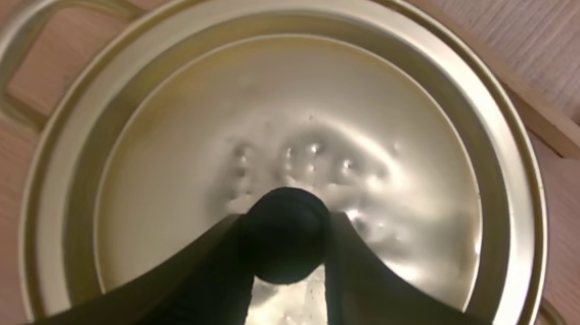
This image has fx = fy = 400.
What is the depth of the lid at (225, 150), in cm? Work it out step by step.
Actual size: about 16.6 cm
Endpoints: (43, 136), (539, 176)
Size in the image = sqrt((539 - 43)^2 + (176 - 136)^2) = 498 px
Distance from the camera = focal length * actual size / size in the image = 400 * 16.6 / 498 = 13.3 cm
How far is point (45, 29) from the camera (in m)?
0.197
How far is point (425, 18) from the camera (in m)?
0.137
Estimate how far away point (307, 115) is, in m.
0.142
